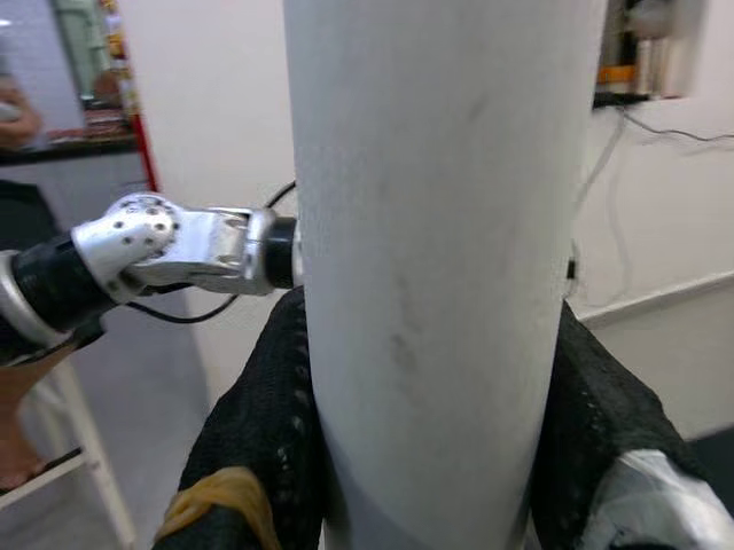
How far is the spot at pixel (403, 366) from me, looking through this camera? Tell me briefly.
Around 2.2 inches.
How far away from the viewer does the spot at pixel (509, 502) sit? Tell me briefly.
Close to 2.5 inches.
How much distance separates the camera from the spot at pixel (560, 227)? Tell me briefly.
That's 2.4 inches.
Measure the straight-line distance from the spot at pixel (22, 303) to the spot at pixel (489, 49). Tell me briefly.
Around 13.5 inches, point to point.
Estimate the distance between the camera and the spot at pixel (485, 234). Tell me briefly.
Maybe 2.2 inches.
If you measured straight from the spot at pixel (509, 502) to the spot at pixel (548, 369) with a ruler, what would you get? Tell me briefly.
Close to 0.8 inches.
